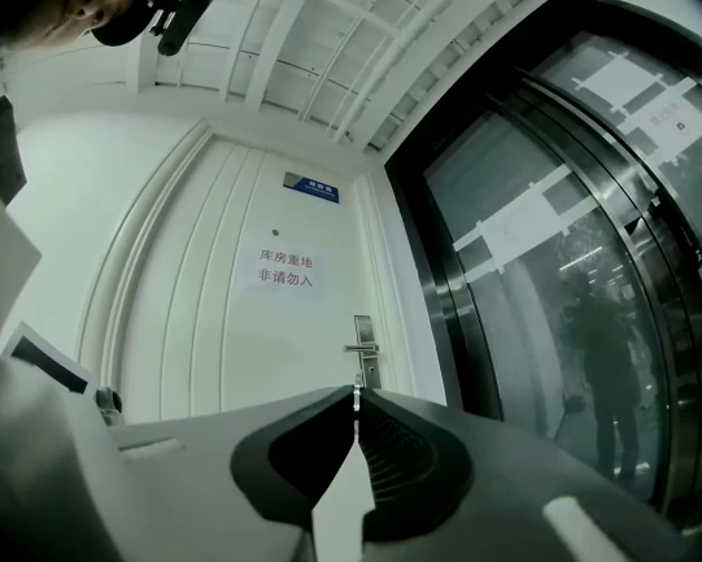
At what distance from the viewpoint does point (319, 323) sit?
0.630 meters

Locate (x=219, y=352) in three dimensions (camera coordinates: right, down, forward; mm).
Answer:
(-351, 184, 454)

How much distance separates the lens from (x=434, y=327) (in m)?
0.831

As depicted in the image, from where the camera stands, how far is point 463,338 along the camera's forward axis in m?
0.789

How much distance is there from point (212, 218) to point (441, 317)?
3.280ft

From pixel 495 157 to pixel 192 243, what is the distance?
1319mm

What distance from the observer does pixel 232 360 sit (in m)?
0.461

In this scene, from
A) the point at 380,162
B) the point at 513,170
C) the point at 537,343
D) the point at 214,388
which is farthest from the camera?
the point at 380,162

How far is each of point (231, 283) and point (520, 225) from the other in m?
1.086

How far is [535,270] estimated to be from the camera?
566 mm

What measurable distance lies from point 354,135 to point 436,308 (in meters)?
1.312

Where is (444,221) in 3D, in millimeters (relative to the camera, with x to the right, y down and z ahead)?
(510, -336, 991)

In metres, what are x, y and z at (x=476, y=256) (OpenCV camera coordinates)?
(0.582, -0.121, 0.803)

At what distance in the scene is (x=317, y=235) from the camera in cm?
79.0

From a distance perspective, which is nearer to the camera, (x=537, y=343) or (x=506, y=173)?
(x=537, y=343)

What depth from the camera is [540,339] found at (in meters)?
0.514

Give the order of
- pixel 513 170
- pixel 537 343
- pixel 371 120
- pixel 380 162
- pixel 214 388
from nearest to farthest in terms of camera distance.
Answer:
pixel 214 388 < pixel 537 343 < pixel 513 170 < pixel 371 120 < pixel 380 162

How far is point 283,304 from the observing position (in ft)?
1.973

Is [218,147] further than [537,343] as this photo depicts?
Yes

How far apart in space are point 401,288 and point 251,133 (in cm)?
111.7

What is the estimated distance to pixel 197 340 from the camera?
1.436ft

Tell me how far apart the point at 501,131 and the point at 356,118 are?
0.909 metres

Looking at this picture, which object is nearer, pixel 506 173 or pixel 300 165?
pixel 506 173
